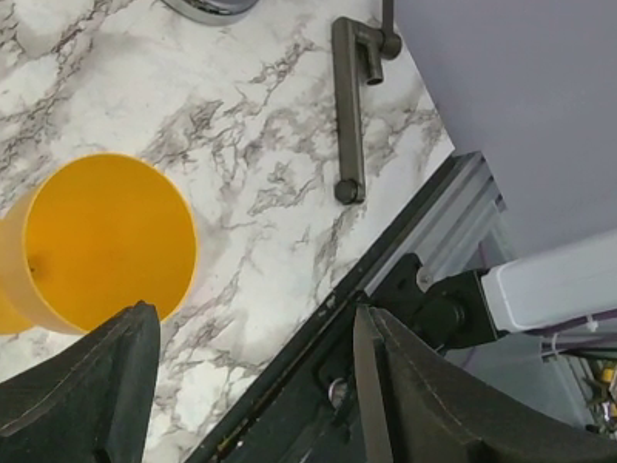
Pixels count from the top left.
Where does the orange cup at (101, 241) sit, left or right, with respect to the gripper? left
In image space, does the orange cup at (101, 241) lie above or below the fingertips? above
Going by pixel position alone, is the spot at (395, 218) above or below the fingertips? above
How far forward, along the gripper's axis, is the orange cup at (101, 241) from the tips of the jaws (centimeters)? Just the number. 13.3
